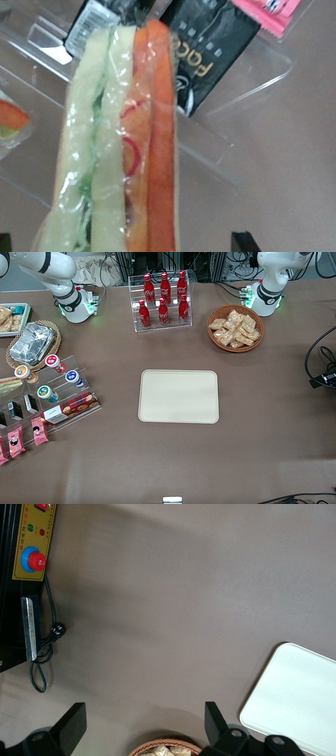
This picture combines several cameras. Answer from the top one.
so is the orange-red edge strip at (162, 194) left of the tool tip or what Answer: No.
